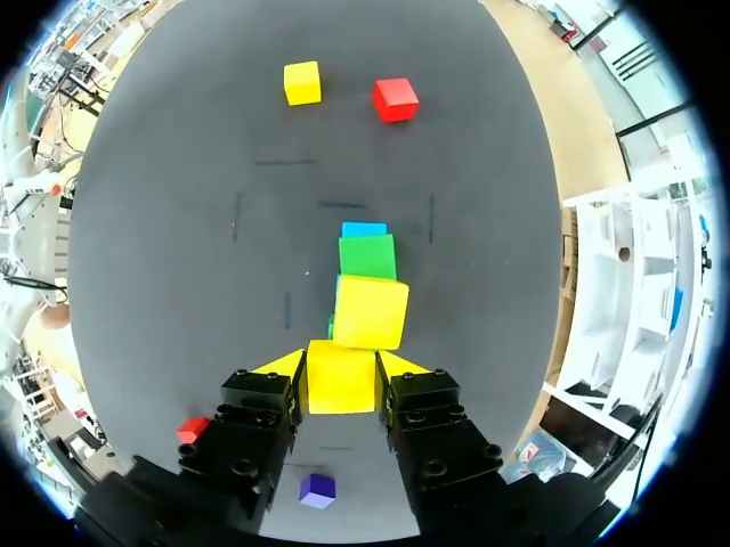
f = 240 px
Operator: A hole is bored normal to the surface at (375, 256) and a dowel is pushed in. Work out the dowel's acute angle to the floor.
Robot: 89 deg
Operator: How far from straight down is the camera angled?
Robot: 7 deg
